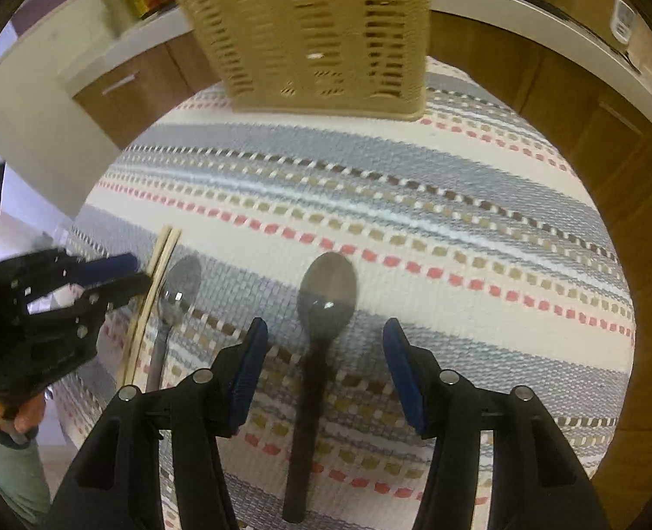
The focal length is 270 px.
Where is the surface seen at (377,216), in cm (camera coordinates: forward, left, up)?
(15.8, -3.1, 2.9)

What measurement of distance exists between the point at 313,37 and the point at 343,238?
141 millimetres

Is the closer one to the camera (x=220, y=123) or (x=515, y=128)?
(x=515, y=128)

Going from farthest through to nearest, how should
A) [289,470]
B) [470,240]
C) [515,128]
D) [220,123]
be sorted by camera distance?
[220,123] > [515,128] > [470,240] > [289,470]

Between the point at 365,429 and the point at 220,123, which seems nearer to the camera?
the point at 365,429

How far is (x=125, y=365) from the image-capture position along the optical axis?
0.150 metres

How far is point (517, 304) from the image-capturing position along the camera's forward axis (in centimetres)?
12.5

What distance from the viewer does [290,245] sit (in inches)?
6.33

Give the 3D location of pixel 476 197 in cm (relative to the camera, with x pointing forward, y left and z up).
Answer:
(15.2, -9.9, 4.4)

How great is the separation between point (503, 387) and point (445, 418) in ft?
0.275

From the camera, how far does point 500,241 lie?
0.140 meters

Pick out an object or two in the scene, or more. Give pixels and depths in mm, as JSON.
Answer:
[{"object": "dark handle", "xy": [309, 406], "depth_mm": 127}, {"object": "chopsticks", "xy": [154, 291], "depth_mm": 165}]

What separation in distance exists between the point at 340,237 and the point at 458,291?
0.075m

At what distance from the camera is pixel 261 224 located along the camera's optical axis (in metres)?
0.170

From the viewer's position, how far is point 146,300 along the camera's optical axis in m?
0.164

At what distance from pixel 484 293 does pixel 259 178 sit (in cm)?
16.8

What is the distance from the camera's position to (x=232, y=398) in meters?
0.072

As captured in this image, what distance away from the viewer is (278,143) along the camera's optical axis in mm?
195
